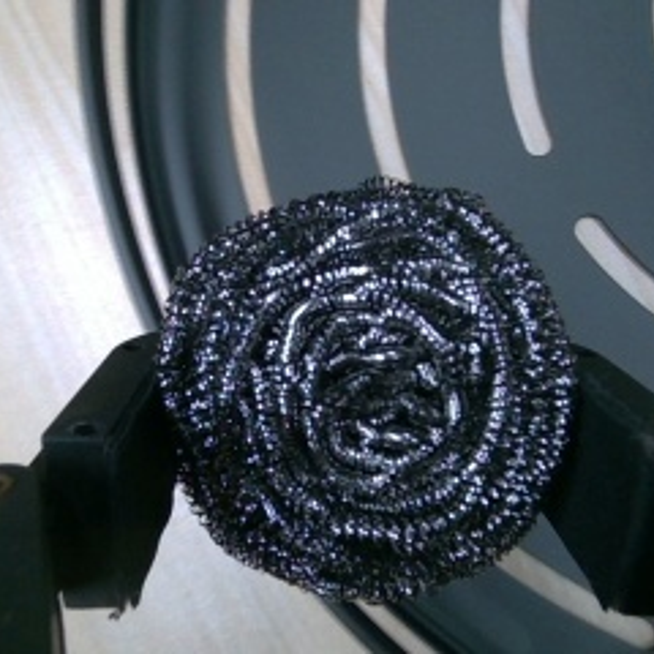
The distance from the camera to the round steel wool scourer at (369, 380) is 64 mm.
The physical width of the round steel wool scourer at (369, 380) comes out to 46 mm.
